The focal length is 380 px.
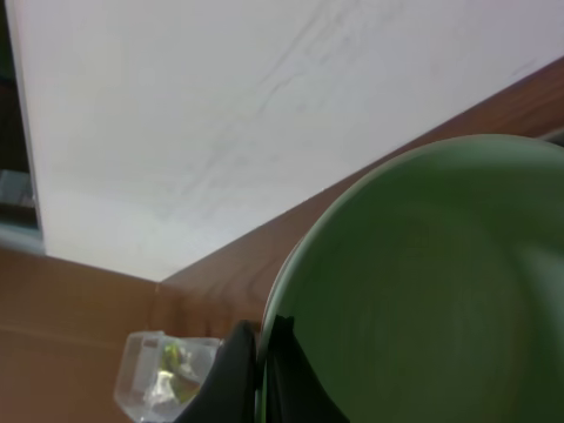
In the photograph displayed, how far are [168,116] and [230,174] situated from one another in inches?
4.87

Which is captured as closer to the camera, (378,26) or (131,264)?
(378,26)

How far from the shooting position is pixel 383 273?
13.5cm

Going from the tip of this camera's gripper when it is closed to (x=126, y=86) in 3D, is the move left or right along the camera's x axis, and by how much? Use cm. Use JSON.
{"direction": "left", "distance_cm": 14.1}

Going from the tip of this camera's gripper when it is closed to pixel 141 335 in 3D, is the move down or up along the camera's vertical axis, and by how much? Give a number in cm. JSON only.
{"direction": "down", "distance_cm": 22.0}

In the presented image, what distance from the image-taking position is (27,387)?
3.216 feet

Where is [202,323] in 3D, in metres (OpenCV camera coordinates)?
(-0.158, 0.221, 0.743)

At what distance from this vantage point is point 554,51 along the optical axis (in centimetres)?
26.9

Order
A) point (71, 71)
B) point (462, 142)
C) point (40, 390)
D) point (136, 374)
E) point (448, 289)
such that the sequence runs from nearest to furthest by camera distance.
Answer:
point (462, 142)
point (448, 289)
point (71, 71)
point (136, 374)
point (40, 390)

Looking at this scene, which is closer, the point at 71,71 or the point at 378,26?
the point at 378,26

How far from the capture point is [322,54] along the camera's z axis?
0.293m

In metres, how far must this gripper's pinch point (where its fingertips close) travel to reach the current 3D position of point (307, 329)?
0.035

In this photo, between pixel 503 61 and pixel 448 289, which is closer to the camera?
pixel 448 289

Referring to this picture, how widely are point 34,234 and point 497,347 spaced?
1.227m

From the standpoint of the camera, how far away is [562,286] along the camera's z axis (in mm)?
140

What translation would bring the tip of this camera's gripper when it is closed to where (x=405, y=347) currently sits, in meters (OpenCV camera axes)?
(0.051, 0.014, 0.044)

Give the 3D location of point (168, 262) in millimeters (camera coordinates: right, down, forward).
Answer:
(-293, 132, 964)

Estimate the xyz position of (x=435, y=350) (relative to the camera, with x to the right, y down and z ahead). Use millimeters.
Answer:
(55, 50, 142)

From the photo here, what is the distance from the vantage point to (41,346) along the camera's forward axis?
3.362ft

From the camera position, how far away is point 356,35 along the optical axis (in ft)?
0.901

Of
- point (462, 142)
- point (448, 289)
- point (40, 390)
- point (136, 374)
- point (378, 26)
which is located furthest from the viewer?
point (40, 390)

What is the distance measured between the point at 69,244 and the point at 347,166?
0.813 metres

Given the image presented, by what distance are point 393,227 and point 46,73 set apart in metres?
0.365

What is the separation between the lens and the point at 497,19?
0.252 metres

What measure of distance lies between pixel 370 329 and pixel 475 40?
229 millimetres

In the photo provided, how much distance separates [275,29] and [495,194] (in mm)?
208

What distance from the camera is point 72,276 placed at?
1.117 meters
